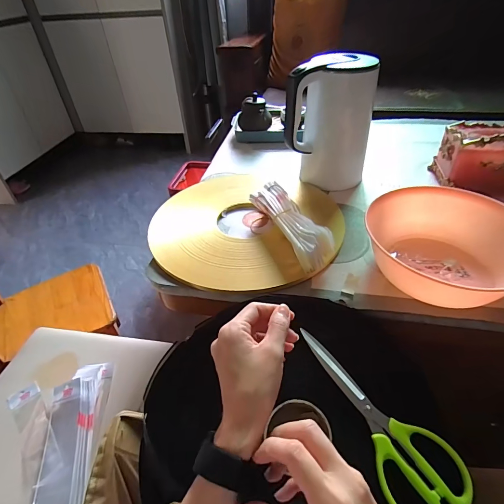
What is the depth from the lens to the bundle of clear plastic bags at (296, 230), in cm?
58.1
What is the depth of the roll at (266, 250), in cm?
65.4
